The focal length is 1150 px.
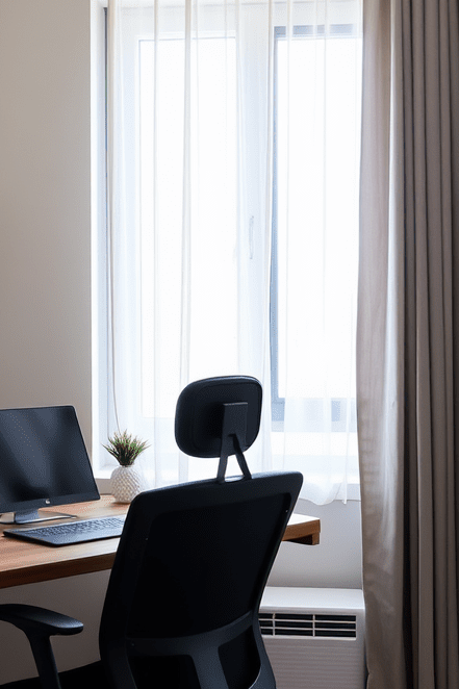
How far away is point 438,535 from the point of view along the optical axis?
328cm

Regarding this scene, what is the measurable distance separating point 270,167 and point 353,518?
3.58 ft

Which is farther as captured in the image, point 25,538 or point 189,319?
point 189,319

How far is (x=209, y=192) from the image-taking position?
3.52 meters

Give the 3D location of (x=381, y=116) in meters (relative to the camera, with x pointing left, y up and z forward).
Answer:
(-0.43, 0.65, 3.41)

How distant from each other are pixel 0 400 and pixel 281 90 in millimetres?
1275

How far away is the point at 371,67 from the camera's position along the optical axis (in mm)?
3399

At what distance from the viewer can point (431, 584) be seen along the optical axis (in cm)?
328

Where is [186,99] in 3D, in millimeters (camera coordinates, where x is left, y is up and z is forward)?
(131, 730, 3487)

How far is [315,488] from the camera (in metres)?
3.48

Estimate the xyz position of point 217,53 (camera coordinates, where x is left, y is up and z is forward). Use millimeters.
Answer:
(41, 873, 3528)

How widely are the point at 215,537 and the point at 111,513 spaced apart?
0.87 meters

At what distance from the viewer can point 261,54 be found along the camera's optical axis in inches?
139

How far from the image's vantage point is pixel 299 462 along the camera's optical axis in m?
3.50

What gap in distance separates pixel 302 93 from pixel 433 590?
1505mm

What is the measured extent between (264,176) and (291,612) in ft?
4.26

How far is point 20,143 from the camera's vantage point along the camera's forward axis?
11.7 feet

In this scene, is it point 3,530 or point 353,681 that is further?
point 353,681

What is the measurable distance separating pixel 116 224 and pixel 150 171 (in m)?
0.19

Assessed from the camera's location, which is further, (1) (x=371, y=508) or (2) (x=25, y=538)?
(1) (x=371, y=508)

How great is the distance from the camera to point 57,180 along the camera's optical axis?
140 inches
